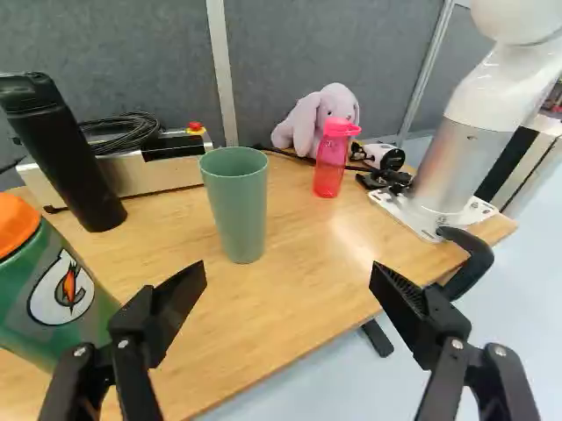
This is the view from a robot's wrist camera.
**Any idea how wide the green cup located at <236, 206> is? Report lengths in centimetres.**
7 centimetres.

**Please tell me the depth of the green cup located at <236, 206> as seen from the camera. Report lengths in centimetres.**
26 centimetres.

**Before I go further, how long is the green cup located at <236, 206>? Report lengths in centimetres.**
18 centimetres.

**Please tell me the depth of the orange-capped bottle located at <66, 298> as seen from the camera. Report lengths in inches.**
6 inches.

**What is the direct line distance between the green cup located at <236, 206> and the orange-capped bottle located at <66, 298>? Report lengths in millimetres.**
167 millimetres.

